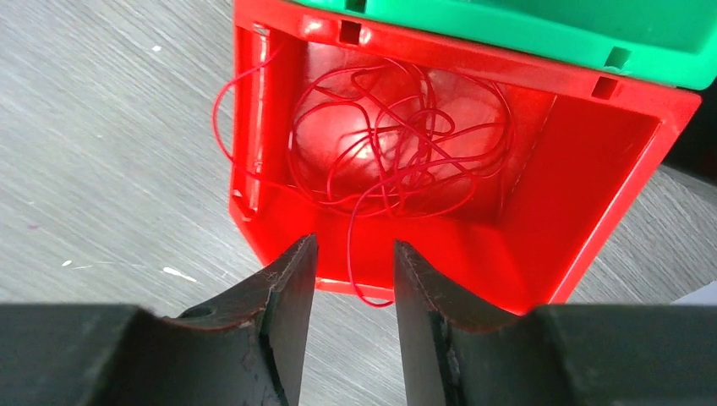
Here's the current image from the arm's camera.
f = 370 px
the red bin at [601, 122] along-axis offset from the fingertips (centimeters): 4.8
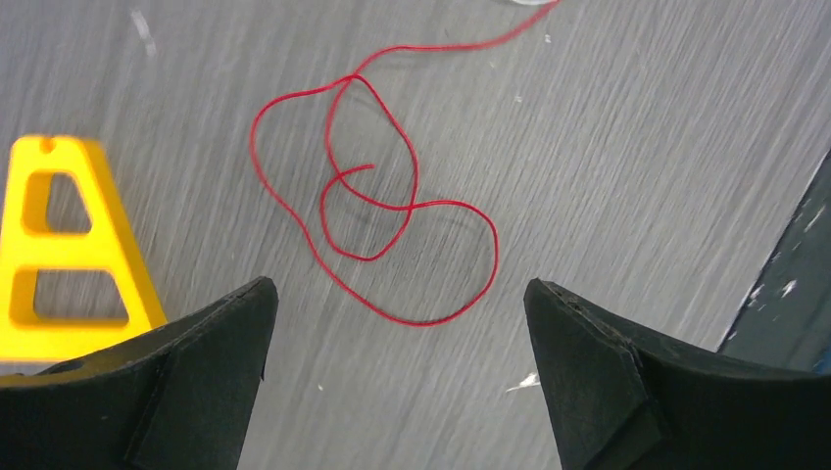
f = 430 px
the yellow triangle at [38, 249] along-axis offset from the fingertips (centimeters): 5.8
